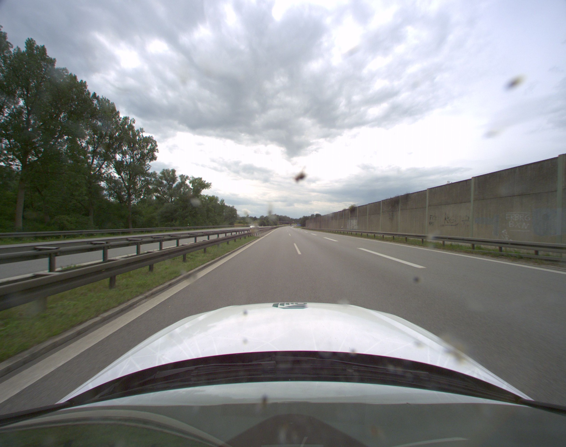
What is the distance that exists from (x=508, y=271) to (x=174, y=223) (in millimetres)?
79231

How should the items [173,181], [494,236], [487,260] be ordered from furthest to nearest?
[173,181] > [494,236] > [487,260]

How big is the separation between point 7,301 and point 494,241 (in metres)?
14.4

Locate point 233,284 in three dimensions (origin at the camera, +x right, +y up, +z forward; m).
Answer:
(-1.39, -1.60, 5.54)

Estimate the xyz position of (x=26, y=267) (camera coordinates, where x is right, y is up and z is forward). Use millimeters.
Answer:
(-7558, -1304, 6154)

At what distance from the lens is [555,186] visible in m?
8.78

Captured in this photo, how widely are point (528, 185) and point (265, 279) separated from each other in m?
12.8

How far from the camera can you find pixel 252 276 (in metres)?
6.24

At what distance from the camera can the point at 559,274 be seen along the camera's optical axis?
6.15m

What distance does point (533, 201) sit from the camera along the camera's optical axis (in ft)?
31.3

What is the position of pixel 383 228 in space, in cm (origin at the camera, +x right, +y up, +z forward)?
(1099, -74, 2403)

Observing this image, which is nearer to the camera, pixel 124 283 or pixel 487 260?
pixel 124 283

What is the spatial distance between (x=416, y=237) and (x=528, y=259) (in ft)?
22.4

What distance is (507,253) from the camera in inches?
355

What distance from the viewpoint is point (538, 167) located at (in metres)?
9.44

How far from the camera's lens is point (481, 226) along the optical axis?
12.1m

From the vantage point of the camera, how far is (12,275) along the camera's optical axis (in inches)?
204

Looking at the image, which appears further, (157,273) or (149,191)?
(149,191)

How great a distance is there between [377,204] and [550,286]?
2171cm

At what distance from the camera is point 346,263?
8.23 metres

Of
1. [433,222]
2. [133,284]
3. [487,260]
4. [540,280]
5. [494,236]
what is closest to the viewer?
[133,284]

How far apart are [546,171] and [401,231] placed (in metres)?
11.7

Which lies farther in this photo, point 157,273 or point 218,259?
point 218,259
